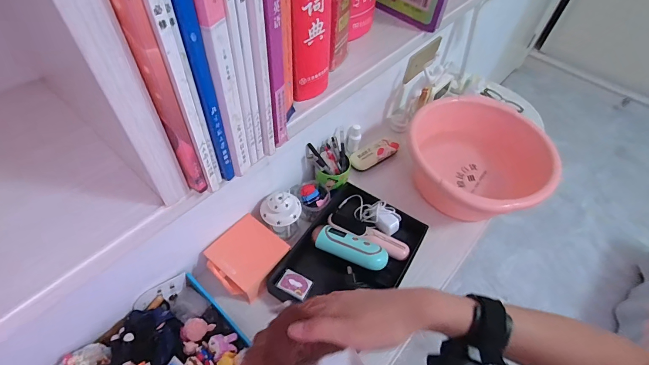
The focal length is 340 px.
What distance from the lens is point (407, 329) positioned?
30.4 cm

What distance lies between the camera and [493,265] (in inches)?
60.45

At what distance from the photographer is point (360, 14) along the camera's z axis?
361 mm

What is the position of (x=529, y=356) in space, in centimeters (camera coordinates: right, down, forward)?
(19.4, 16.5, 32.1)

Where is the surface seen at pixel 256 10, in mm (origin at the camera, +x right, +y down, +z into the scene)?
(-36, -92, 180)

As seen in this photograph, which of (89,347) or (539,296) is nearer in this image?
(89,347)

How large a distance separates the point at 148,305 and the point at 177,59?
1.914ft

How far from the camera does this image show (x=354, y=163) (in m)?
0.884

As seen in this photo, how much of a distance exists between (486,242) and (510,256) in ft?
0.393

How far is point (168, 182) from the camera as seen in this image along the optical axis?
0.721 ft

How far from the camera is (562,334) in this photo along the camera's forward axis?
31.4 centimetres

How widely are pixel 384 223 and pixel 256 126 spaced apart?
54.0cm

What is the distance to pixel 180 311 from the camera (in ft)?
2.118

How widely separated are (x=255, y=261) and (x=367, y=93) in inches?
19.29

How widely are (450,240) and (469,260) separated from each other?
2.712 ft

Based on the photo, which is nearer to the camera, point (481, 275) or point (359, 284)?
point (359, 284)

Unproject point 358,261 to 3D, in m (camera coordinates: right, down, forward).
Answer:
(0.067, 0.158, 0.673)

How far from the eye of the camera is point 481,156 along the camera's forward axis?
2.865 feet

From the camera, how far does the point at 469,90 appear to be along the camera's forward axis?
3.737 ft

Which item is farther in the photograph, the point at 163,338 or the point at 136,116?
the point at 163,338

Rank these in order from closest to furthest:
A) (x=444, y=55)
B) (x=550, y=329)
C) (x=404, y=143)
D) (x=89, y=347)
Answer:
(x=550, y=329), (x=89, y=347), (x=404, y=143), (x=444, y=55)

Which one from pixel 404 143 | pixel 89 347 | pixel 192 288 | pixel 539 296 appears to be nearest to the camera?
pixel 89 347

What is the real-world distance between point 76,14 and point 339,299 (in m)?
0.307
